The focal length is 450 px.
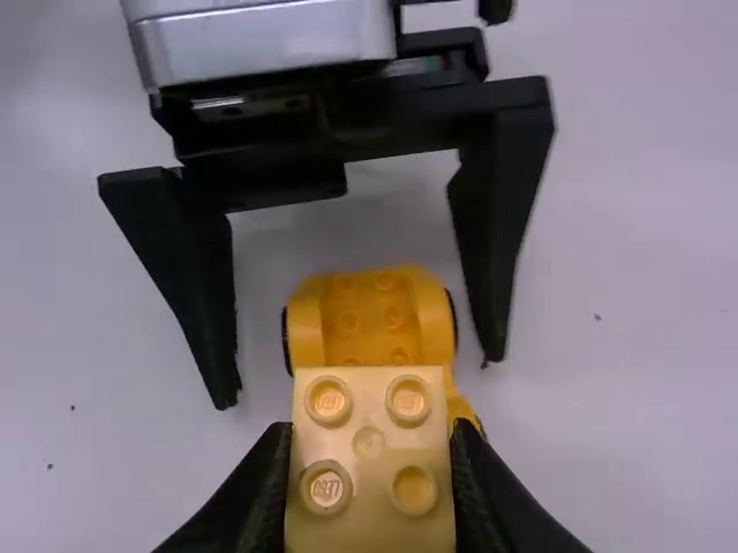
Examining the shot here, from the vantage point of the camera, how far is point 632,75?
0.267 m

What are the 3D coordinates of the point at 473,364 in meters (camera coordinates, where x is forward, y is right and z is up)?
(0.173, 0.039, -0.032)

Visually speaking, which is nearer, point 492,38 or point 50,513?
point 50,513

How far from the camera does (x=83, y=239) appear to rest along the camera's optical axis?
0.682 ft

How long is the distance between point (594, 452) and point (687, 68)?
0.247m

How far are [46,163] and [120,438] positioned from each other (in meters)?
0.161

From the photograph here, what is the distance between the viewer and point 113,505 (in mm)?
149

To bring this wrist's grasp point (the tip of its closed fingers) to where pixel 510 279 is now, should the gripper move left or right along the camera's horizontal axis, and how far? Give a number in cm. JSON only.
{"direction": "right", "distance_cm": 4.3}

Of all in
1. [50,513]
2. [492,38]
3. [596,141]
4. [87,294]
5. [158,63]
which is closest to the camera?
[158,63]

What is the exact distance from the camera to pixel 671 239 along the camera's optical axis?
0.203 meters

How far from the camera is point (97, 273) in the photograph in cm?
19.8

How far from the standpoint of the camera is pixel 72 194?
0.223 m

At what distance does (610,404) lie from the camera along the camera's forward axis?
16.4 cm

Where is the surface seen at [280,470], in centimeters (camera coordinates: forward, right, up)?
(7.7, -1.5, -3.2)

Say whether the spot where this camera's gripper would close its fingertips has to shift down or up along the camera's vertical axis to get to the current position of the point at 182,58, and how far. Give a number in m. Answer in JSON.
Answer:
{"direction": "up", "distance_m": 0.073}

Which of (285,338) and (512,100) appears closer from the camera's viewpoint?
(512,100)

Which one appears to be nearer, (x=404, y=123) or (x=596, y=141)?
(x=404, y=123)

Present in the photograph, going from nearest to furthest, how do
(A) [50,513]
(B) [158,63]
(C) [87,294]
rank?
(B) [158,63] < (A) [50,513] < (C) [87,294]

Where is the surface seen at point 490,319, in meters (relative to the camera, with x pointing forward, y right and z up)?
(0.148, 0.039, -0.012)

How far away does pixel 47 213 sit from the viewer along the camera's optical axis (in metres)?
0.216

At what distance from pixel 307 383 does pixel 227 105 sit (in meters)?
0.085

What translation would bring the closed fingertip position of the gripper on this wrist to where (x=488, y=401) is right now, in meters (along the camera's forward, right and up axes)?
(0.071, 0.043, -0.009)

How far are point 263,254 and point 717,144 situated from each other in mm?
240

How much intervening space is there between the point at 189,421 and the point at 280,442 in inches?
3.86

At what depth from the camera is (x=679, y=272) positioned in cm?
19.4

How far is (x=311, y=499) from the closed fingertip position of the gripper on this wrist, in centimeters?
1.8

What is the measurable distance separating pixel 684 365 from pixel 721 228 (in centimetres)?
7.8
